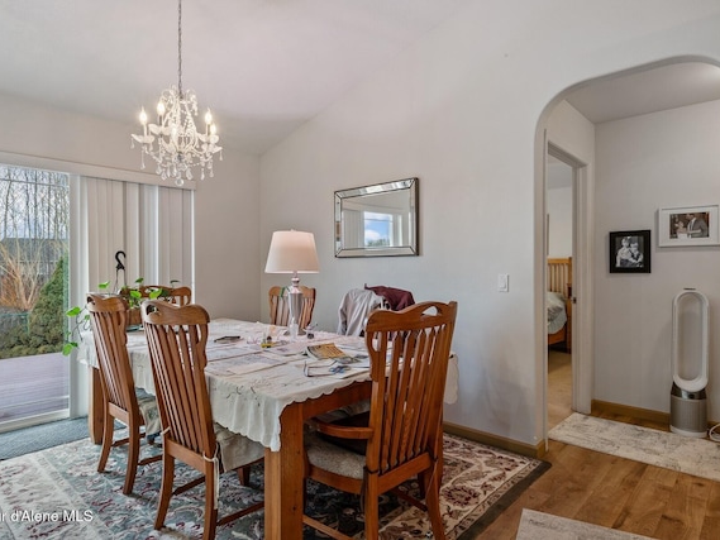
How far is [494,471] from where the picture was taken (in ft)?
8.22

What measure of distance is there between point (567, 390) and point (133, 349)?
3.82m

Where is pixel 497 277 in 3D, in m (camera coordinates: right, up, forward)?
(0.93, -0.05, 2.86)

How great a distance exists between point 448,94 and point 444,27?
0.48 meters

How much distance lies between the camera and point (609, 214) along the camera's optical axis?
3621 millimetres

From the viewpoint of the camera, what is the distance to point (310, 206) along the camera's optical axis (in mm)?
4123

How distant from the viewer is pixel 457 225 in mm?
3065

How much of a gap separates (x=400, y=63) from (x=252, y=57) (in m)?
1.13

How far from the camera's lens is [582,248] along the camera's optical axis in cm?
355

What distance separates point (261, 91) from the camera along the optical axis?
11.8ft

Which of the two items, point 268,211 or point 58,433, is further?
point 268,211

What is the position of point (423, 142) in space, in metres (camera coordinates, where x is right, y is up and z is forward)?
(0.48, 0.97, 3.25)

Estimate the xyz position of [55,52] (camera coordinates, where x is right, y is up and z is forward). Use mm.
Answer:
(-1954, 1395, 2790)

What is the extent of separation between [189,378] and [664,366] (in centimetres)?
350

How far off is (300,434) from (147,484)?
4.39ft

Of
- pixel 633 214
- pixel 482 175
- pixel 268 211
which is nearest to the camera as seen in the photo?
pixel 482 175

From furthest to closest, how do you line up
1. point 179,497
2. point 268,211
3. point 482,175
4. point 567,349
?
1. point 567,349
2. point 268,211
3. point 482,175
4. point 179,497

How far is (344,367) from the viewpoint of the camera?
193 centimetres

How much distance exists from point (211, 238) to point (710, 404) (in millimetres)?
4426

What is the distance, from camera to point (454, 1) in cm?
289

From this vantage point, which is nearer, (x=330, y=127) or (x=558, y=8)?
(x=558, y=8)

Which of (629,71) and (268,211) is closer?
(629,71)

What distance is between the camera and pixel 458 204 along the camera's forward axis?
10.0 feet
